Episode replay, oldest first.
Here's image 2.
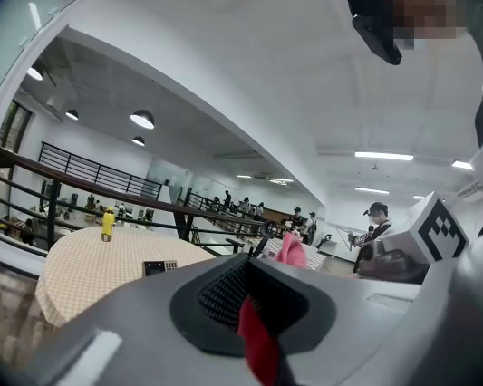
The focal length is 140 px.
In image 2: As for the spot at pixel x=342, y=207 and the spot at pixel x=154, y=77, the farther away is the spot at pixel x=342, y=207.
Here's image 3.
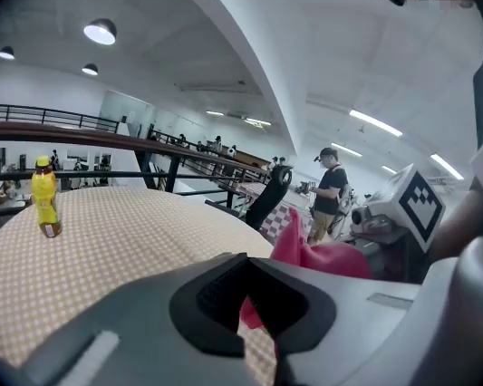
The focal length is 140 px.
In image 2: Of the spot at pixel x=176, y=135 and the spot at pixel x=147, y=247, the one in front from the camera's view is the spot at pixel x=147, y=247.
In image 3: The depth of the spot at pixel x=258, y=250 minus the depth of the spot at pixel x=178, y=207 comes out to -0.09m.
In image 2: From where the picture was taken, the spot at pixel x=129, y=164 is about 5.52m away.
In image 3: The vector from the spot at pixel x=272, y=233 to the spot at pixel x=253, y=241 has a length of 1.08m.
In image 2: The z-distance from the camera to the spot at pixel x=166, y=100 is 3.81m.
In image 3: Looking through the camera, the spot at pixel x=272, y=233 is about 1.61m away.
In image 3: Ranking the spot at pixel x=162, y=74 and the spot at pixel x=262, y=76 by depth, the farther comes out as the spot at pixel x=162, y=74.
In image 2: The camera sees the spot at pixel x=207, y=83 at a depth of 1.41m.
